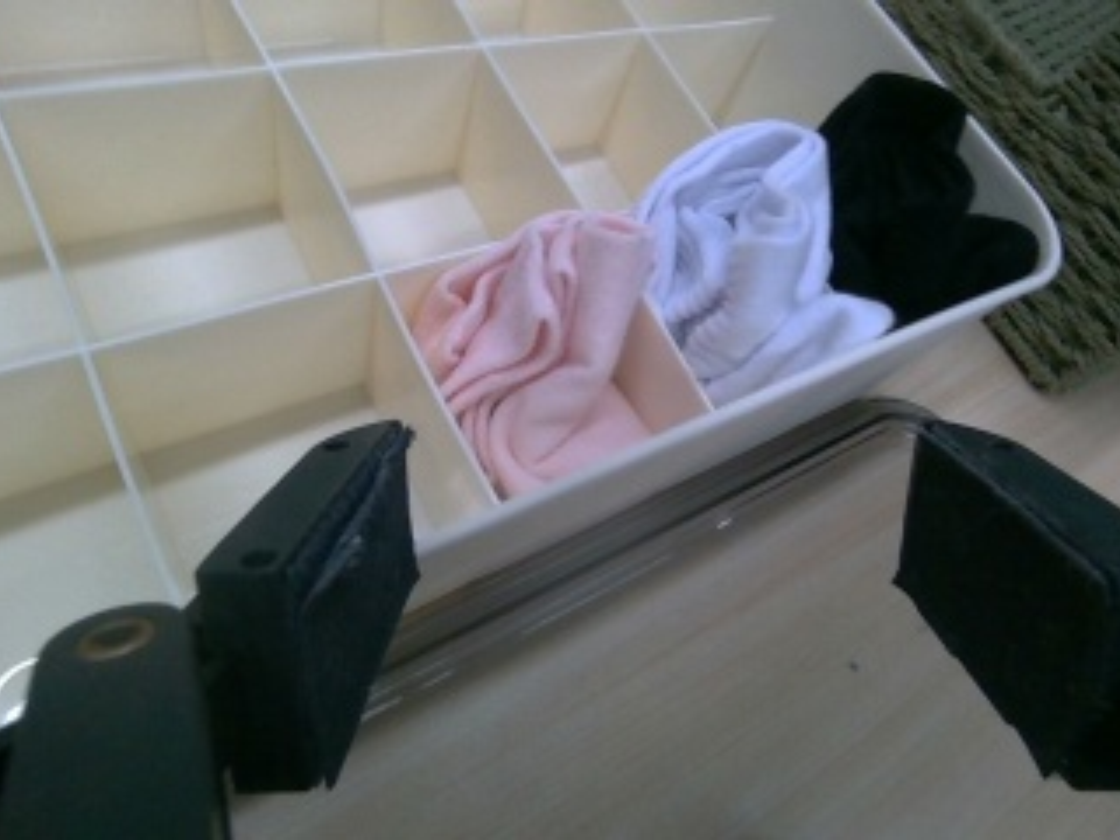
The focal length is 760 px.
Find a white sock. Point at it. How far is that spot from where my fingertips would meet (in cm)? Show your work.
Where the fingertips would meet: pixel (650, 470), depth ≈ 11.4 cm
White sock: pixel (754, 264), depth ≈ 16.4 cm
Forward = object depth - fingertip depth = 16.4 - 11.4 = 5.0 cm
Right of the fingertips ≈ 2.7 cm
Down from the fingertips ≈ -4.1 cm
Distance = √(forward² + right² + down²) = √(5.0² + 2.7² + (-4.1)²) = 7.0 cm
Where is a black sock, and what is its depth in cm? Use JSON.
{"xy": [911, 194], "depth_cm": 20.5}
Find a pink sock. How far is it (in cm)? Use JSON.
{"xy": [544, 351], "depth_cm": 16.7}
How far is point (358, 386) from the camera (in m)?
0.201
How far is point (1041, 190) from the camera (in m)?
0.270
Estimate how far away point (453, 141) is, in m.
0.233
